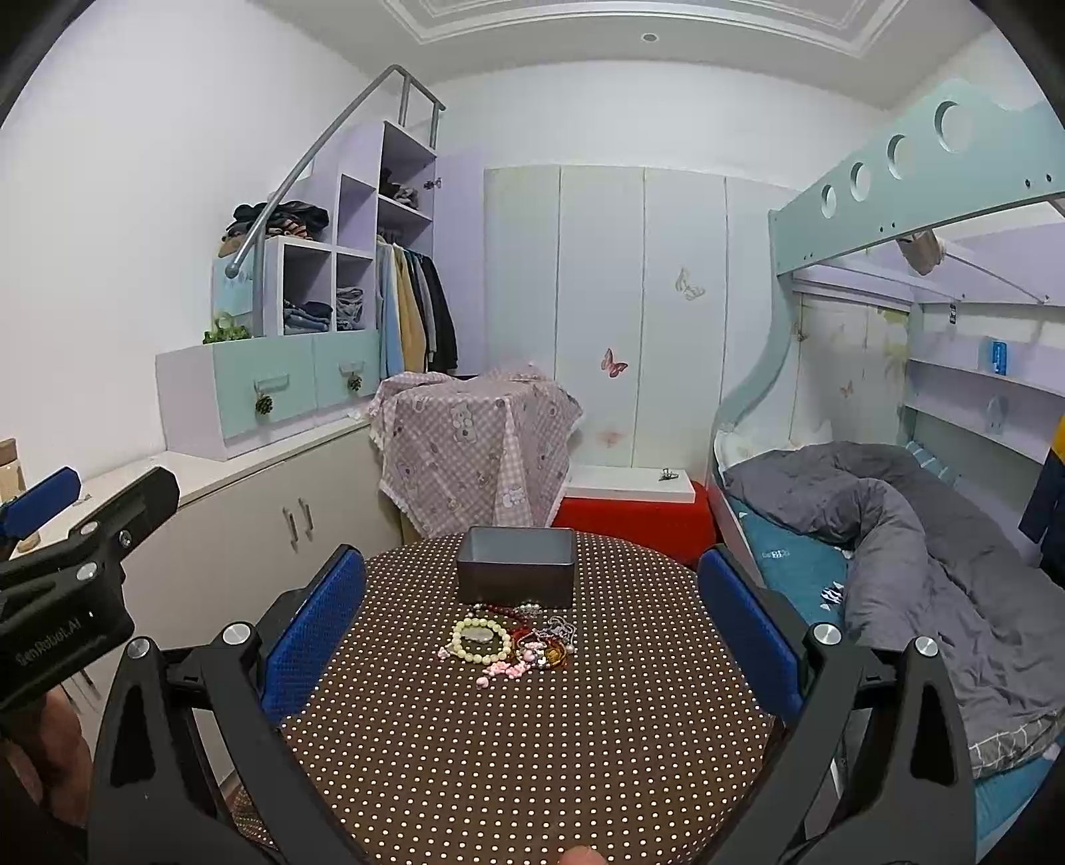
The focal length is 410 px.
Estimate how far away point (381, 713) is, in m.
0.297
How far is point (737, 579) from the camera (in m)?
0.088
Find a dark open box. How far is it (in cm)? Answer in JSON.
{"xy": [516, 573], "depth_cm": 46.3}
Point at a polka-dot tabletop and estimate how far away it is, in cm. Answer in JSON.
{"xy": [533, 745], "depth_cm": 27.5}
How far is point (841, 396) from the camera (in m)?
1.570
